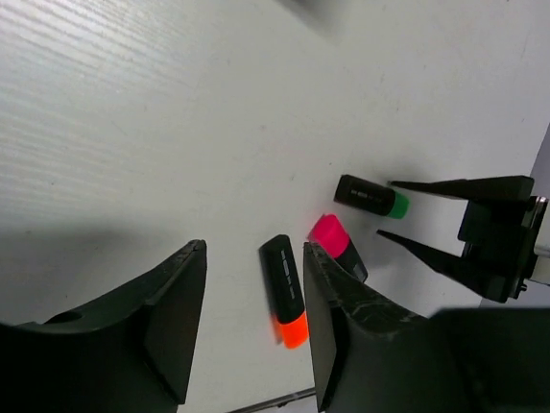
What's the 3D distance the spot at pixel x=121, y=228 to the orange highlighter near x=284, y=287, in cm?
Around 13.7 cm.
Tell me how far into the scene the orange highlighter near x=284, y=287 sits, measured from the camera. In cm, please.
The depth is 29.1 cm.
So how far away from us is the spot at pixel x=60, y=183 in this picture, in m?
Estimated at 0.175 m.
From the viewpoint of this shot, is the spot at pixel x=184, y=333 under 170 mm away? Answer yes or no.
Yes
